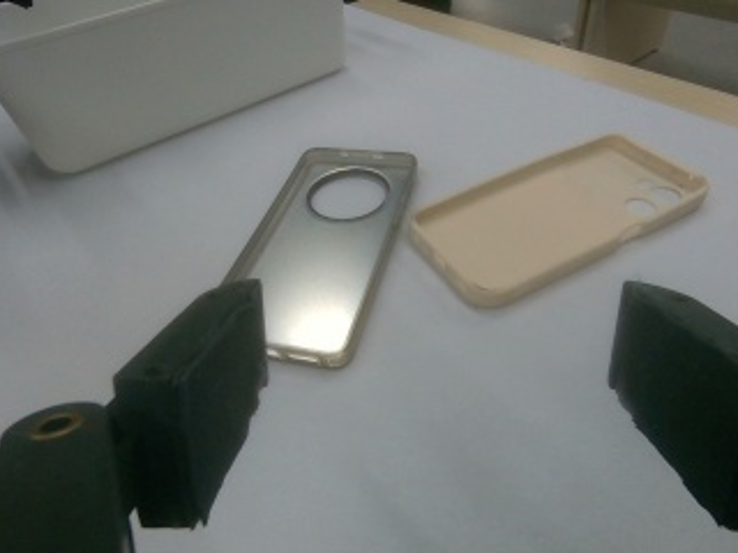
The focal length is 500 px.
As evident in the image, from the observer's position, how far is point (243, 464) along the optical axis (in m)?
0.203

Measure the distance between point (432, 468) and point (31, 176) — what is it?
1.187 feet

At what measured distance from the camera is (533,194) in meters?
0.306

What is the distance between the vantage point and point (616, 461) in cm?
18.6

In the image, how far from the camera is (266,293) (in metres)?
0.270

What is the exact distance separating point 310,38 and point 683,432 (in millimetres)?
423

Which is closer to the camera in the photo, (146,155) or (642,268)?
(642,268)

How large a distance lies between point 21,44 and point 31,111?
43 mm

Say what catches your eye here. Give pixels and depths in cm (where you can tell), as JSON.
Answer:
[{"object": "beige case", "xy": [556, 215], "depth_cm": 29.0}, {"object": "clear smoky case", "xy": [326, 247]}, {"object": "long white bin", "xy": [153, 72], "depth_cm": 36.3}]

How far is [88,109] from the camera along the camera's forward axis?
0.352 metres

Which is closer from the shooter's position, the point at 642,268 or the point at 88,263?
the point at 642,268

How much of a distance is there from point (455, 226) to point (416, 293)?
2.24 inches

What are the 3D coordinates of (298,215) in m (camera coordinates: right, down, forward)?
(-0.043, -0.038, 0.315)

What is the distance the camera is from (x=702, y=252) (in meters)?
0.258

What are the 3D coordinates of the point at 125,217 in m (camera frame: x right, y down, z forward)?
(-0.157, -0.038, 0.331)

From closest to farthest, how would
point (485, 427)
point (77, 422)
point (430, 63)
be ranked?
1. point (77, 422)
2. point (485, 427)
3. point (430, 63)

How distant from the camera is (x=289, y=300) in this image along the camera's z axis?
0.868ft

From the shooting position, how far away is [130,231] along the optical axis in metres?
0.320
